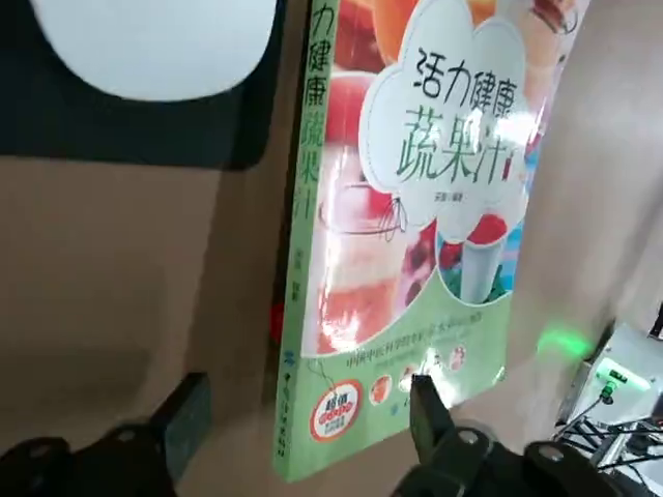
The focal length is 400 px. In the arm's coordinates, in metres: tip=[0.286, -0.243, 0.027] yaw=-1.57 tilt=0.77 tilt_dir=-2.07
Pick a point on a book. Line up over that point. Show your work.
Book: at (414, 218)
Going straight down, the gripper lands at: (300, 373)
Offset right in the image ≈ 0.069 m
Offset up in the image ≈ 0.047 m
Image right, in the arm's axes = (cos(yaw), sin(yaw)) = (cos(-1.57), sin(-1.57)) = (0.001, -1.000)
Image up, in the arm's axes = (-sin(yaw), cos(yaw)) = (1.000, 0.001)
Move = offset right * image right + offset up * image up = 0.069 * (0.001, -1.000) + 0.047 * (1.000, 0.001) = (0.047, -0.069) m
Target = tip + move = (0.286, -0.243) + (0.047, -0.069) = (0.333, -0.312) m
Distance to move = sqrt(0.047^2 + (-0.069)^2) = 0.083 m
Already lined up (within 0.02 m)? 0.083 >= 0.02, so no
